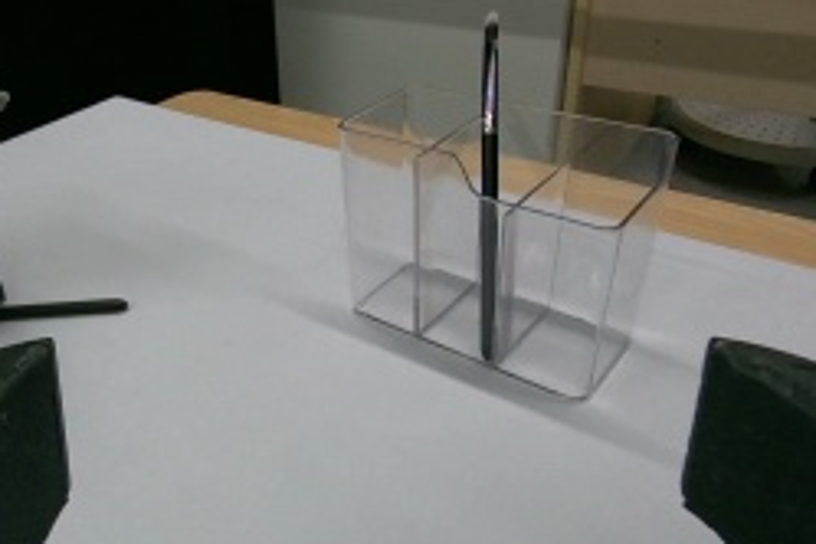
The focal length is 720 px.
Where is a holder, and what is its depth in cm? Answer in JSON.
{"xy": [598, 234], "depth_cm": 25.8}
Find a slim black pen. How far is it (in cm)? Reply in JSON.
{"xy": [493, 21], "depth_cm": 31.2}
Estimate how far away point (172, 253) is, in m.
0.439
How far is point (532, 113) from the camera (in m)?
0.315
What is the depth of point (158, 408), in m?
0.326
